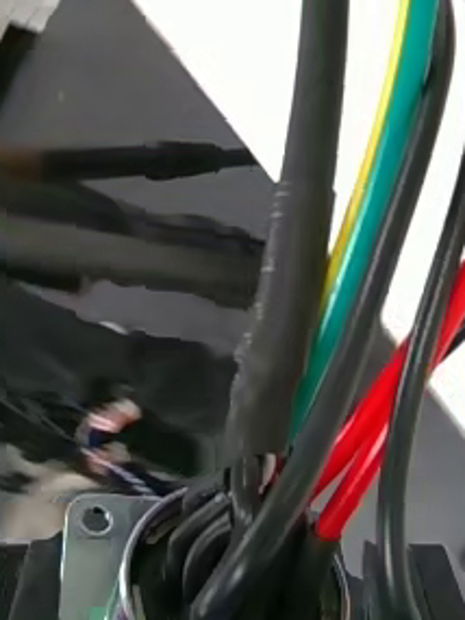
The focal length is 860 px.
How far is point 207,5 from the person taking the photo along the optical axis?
778 mm

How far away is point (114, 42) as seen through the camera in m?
2.241

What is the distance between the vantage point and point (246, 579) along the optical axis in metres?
0.095

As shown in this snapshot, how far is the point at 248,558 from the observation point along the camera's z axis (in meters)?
0.095

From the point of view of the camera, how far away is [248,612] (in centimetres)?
9.8

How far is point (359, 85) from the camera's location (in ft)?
1.946

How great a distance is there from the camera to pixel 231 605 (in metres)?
0.095

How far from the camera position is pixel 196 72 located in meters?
0.773

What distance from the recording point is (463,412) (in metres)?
0.500
